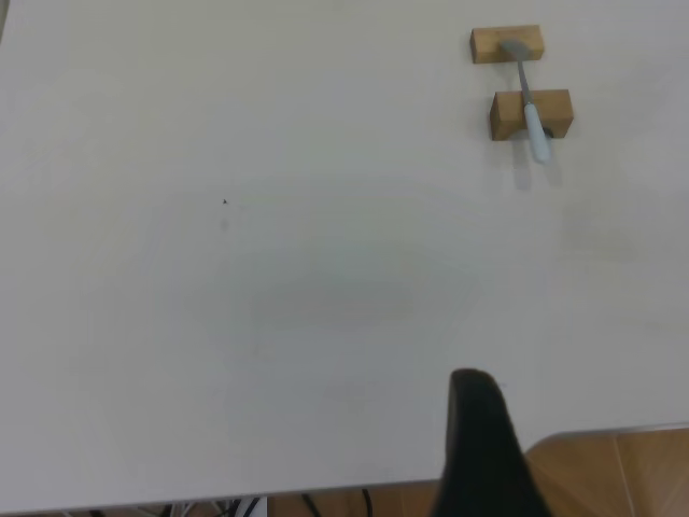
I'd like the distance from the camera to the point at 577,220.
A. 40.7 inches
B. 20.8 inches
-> B
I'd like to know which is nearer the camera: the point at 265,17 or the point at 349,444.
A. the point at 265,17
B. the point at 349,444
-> B
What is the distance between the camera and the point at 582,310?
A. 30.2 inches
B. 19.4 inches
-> B
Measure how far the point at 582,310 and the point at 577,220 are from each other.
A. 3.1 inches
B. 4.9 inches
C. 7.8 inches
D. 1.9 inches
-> A
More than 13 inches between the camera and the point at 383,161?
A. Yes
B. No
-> A
